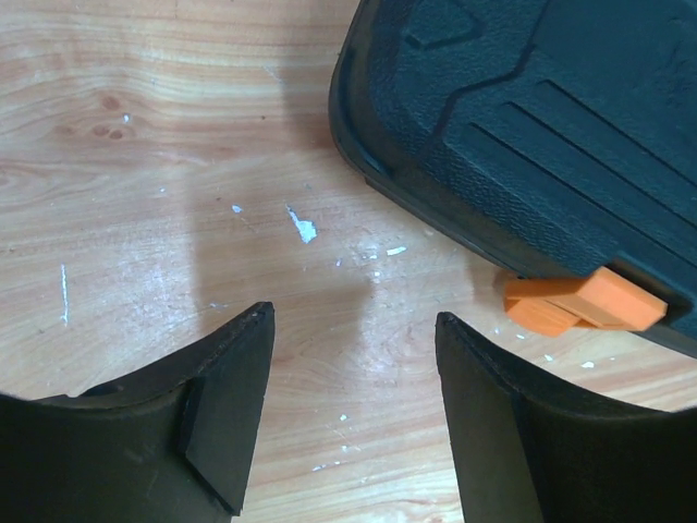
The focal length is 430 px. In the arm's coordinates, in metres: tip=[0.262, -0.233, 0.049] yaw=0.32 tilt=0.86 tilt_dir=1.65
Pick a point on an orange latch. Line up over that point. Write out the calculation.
Orange latch: pixel (606, 302)
Going straight down, the gripper lands at: (332, 304)
Gap right in the picture ≈ 0.089 m
Gap up in the picture ≈ 0.006 m
Picture right, in the arm's axes = (cos(yaw), sin(yaw)) = (cos(0.32), sin(0.32)) = (0.949, 0.315)
Picture up, in the arm's axes = (-sin(yaw), cos(yaw)) = (-0.315, 0.949)
Move = gap right * picture right + gap up * picture up = 0.089 * (0.949, 0.315) + 0.006 * (-0.315, 0.949) = (0.083, 0.034) m
Goal = tip + move = (0.262, -0.233) + (0.083, 0.034) = (0.345, -0.199) m
Distance to move = sqrt(0.083^2 + 0.034^2) = 0.090 m
Lined up before moving (within 0.02 m)? 0.090 >= 0.02, so no
